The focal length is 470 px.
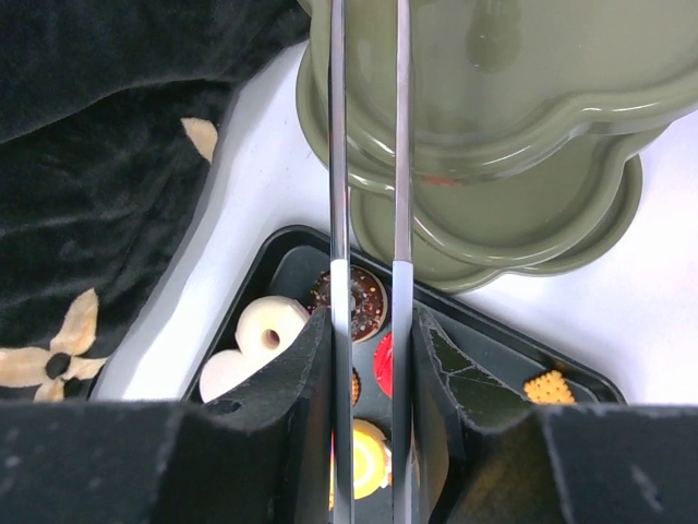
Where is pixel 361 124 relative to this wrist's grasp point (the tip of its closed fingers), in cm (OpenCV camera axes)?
(-0.3, -7.2, 3.9)

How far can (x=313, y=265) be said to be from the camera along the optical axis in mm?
449

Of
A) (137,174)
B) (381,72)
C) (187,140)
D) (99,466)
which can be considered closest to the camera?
(99,466)

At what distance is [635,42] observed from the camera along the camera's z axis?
17.3 centimetres

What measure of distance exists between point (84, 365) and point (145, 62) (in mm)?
267

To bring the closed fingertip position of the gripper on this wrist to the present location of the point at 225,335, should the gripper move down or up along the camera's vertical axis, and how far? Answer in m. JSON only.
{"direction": "down", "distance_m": 0.050}

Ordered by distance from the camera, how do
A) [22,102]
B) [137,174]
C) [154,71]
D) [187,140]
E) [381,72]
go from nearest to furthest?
[381,72] < [22,102] < [154,71] < [137,174] < [187,140]

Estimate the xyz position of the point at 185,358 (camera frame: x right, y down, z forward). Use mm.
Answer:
(-158, 94, 470)

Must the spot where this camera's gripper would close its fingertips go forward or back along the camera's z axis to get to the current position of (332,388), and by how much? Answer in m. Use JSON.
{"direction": "back", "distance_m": 0.059}

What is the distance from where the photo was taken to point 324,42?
0.630 ft

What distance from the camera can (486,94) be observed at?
18.5cm

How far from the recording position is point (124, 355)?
48.6cm

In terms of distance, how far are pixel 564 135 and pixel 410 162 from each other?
0.075 metres

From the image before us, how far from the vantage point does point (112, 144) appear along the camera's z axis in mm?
373

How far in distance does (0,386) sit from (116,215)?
0.501ft

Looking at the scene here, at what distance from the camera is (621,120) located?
0.551ft

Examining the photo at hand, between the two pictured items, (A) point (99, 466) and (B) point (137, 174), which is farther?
(B) point (137, 174)

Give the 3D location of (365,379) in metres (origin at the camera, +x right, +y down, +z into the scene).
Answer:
(0.016, 0.105, 0.421)

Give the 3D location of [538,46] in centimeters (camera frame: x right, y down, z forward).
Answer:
(7.6, -8.6, 18.3)

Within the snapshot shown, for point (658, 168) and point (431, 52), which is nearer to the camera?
point (431, 52)

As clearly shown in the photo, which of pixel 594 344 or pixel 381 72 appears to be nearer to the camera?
pixel 381 72

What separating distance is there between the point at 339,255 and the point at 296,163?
1.153ft

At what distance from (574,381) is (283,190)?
315mm

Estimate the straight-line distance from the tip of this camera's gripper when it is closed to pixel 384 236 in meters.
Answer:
0.282

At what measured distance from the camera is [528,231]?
10.86 inches

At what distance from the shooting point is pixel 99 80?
0.344 metres

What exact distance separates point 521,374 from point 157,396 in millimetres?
345
